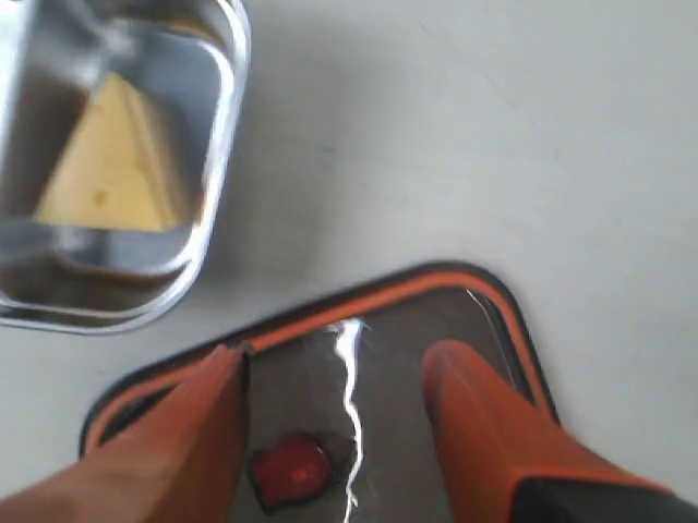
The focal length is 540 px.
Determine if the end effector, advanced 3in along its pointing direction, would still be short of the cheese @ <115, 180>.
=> Yep
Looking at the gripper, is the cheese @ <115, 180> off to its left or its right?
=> Left
